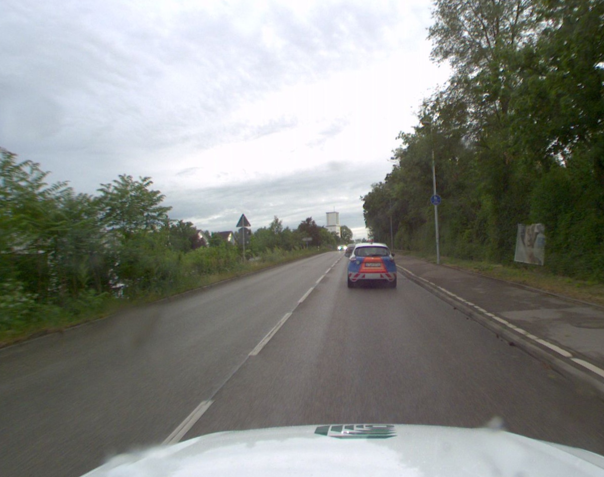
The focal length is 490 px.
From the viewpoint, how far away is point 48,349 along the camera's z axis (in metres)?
7.99

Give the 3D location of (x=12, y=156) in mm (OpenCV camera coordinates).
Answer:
(-5386, -1518, 9763)

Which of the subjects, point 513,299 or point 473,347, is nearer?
point 473,347

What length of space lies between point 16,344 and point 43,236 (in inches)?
173

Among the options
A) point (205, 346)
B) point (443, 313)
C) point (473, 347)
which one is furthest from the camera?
point (443, 313)

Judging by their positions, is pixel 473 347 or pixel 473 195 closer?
pixel 473 347

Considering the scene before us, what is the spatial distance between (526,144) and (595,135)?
2151mm

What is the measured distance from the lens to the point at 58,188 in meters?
11.4

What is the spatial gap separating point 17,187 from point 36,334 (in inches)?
128

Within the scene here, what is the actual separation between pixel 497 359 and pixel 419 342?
134 cm

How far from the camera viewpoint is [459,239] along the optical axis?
3017 cm

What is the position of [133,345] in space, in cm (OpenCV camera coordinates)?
(-258, 166, 792)

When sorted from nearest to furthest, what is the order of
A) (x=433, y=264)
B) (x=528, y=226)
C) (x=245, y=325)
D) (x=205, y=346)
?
(x=205, y=346), (x=245, y=325), (x=528, y=226), (x=433, y=264)

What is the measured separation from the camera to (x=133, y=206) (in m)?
14.1

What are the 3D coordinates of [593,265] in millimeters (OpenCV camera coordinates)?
(8099, 728, 12736)

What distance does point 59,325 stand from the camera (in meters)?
9.35

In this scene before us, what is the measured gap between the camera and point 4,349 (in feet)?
25.5

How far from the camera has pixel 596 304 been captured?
30.3 ft

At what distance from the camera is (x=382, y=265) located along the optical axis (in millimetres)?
15803

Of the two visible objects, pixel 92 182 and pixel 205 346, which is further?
pixel 92 182

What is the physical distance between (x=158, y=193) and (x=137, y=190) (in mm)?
1228

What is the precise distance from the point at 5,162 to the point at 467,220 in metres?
26.9

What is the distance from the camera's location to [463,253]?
2874cm
